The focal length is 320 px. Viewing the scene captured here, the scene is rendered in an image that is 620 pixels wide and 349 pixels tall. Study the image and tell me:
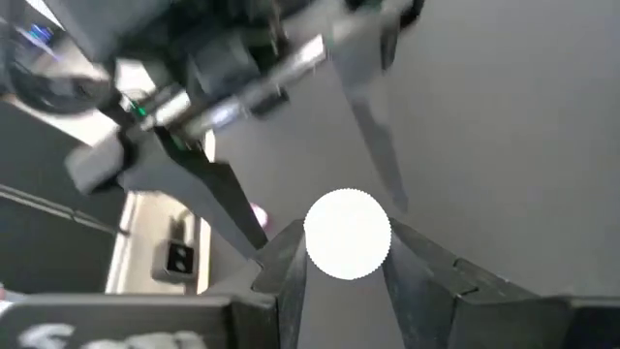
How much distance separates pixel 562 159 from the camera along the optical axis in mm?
245

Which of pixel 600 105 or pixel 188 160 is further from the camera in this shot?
pixel 600 105

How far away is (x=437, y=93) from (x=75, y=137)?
250.5cm

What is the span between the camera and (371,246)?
0.313 feet

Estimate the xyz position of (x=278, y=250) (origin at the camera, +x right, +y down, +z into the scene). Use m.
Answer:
(-0.008, 0.018, 0.077)

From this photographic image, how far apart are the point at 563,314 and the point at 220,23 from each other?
5.50 inches

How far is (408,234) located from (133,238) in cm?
240.2

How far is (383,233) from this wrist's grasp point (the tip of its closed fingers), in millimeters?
20

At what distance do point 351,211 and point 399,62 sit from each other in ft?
1.10

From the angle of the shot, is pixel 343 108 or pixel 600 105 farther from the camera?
pixel 343 108

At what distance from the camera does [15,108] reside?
189.0cm

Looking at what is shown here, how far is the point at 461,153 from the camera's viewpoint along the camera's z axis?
0.29 m

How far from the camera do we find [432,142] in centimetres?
31.1

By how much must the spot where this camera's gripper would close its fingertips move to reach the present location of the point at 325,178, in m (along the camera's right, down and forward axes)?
(0.006, -0.016, 0.252)

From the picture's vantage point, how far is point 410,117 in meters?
0.34

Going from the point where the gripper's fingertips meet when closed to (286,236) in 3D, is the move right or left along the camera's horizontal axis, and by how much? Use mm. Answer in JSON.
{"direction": "left", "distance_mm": 18}

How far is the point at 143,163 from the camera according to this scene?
0.14m

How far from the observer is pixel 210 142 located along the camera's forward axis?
53.1 cm

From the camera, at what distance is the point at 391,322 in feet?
0.84

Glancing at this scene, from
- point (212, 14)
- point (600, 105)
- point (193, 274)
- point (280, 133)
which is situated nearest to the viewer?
point (212, 14)

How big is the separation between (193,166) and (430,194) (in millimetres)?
219

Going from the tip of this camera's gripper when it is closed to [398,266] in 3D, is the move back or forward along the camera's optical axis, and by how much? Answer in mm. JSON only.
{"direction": "back", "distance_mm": 24}

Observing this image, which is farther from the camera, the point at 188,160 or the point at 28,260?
the point at 28,260

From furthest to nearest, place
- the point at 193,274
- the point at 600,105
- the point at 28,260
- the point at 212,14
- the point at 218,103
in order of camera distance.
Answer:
the point at 28,260 > the point at 193,274 > the point at 600,105 > the point at 218,103 > the point at 212,14

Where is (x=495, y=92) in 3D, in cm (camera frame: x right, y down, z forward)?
(17.7, -8.1, 29.9)

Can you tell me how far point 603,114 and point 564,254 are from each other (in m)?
0.12

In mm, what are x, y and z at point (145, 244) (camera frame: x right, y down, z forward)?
(-1066, 439, 2007)
